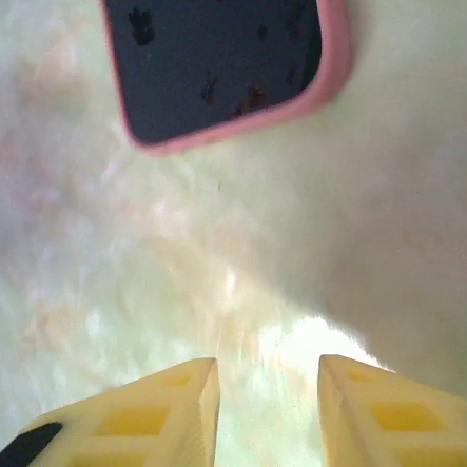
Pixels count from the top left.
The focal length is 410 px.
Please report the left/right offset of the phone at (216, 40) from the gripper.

left: 0.013 metres

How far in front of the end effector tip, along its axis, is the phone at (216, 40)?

0.041 metres

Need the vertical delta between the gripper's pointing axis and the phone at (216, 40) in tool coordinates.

up: 0.069 metres

